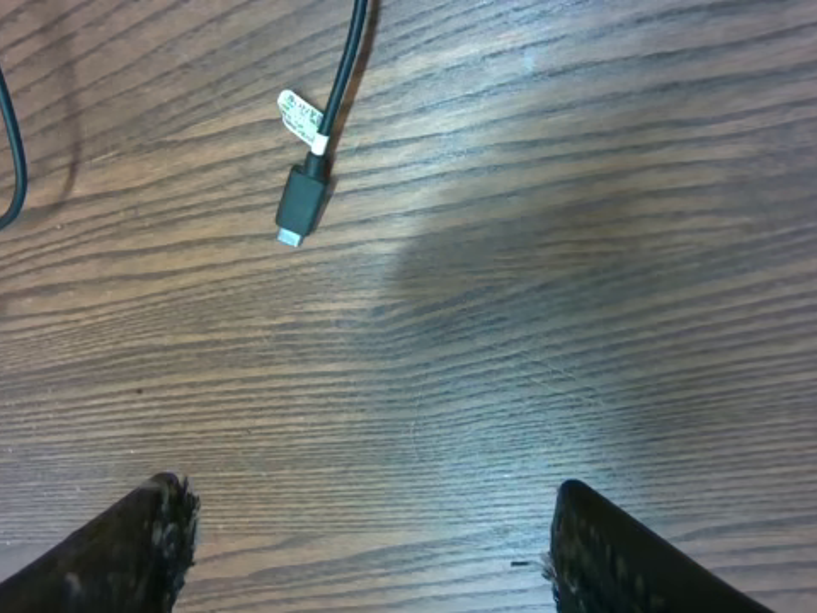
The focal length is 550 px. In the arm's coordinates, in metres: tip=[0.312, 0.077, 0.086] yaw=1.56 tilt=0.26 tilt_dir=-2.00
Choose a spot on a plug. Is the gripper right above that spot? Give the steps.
Plug: pixel (307, 181)
Where the gripper would land: (449, 320)
Gap right in the image: about -0.045 m
Gap up in the image: about 0.046 m
Image right, in the arm's axes = (cos(yaw), sin(yaw)) = (cos(1.56), sin(1.56)) = (0.011, 1.000)
Image up, in the arm's axes = (-sin(yaw), cos(yaw)) = (-1.000, 0.011)
Move = gap right * image right + gap up * image up = -0.045 * (0.011, 1.000) + 0.046 * (-1.000, 0.011) = (-0.046, -0.044) m
Target = tip + move = (0.312, 0.077) + (-0.046, -0.044) = (0.266, 0.033) m
Length of the move = sqrt((-0.046)^2 + (-0.044)^2) = 0.064 m
Lined up (within 0.02 m)? 0.064 >= 0.02, so no
